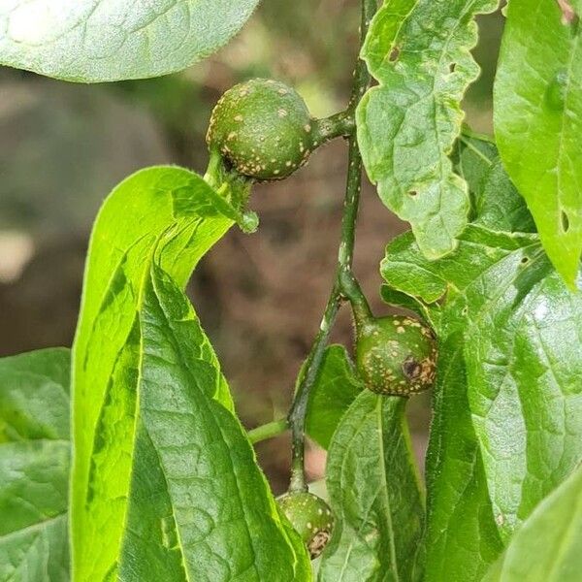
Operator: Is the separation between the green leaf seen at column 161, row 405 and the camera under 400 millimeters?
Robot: yep
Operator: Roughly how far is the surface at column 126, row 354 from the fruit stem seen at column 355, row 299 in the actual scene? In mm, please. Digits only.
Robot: 46
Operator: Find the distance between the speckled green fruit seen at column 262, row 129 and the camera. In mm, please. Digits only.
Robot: 245
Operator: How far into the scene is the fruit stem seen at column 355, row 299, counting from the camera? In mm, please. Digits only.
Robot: 254
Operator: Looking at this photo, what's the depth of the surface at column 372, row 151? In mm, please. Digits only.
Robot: 232
